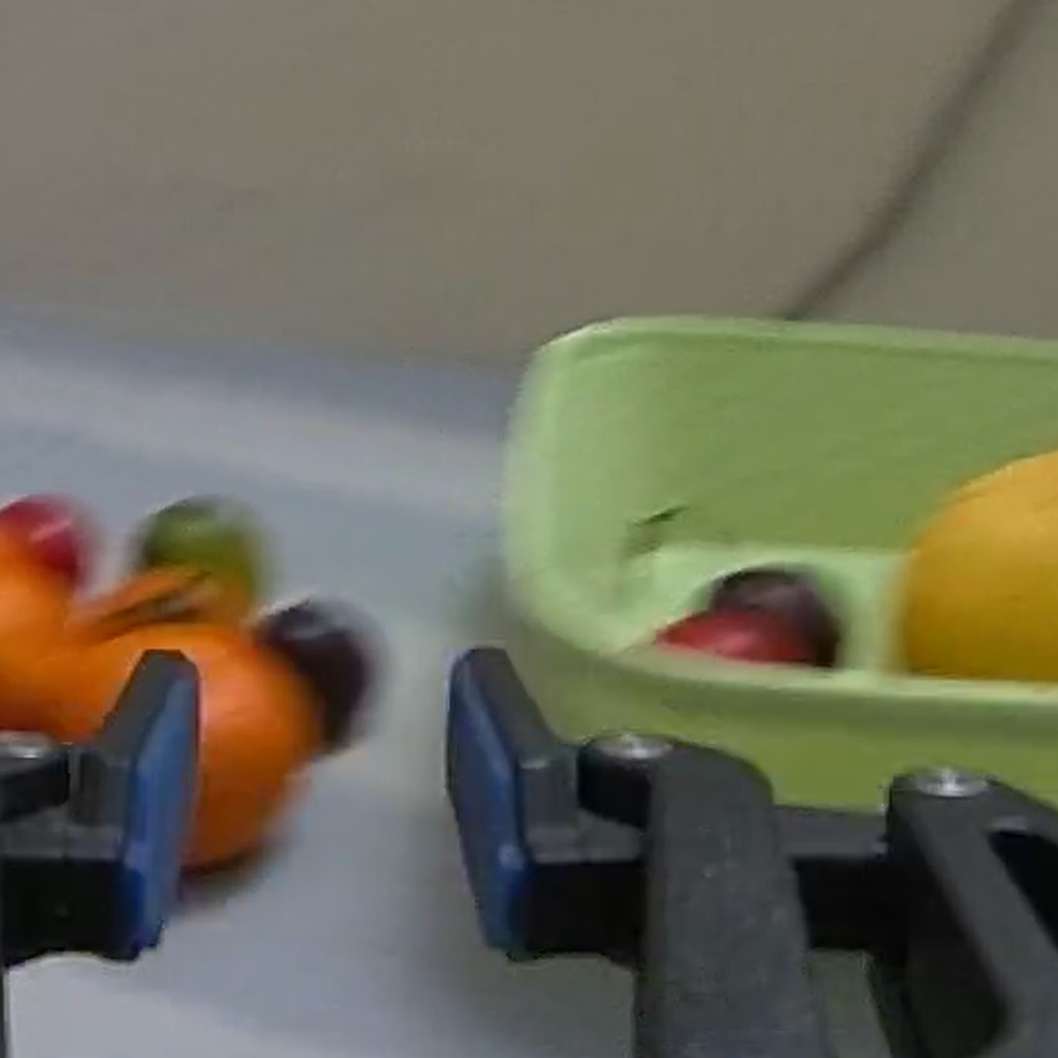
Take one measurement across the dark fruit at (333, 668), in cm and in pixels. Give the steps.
Physical span ≈ 2.5 cm
Edges: (293, 603), (363, 717)
Span in pixels = sqrt((363 - 293)^2 + (717 - 603)^2) = 134 px
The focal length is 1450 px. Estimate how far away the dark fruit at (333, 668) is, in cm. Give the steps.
Depth = focal length * physical span / span in pixels = 1450 * 2.5 / 134 = 27.1 cm
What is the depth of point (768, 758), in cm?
18.2
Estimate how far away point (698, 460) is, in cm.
33.3
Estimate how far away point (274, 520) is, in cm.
35.8
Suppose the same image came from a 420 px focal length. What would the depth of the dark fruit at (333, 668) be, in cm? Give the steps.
Depth = focal length * physical span / span in pixels = 420 * 2.5 / 134 = 7.8 cm
